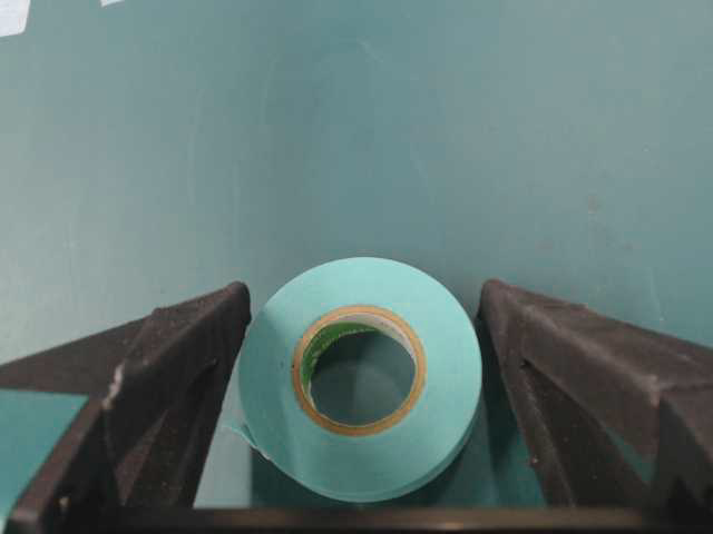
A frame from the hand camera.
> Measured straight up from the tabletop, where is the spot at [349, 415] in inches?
0.0
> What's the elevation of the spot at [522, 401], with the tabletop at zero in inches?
0.7
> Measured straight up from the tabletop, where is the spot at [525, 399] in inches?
0.7
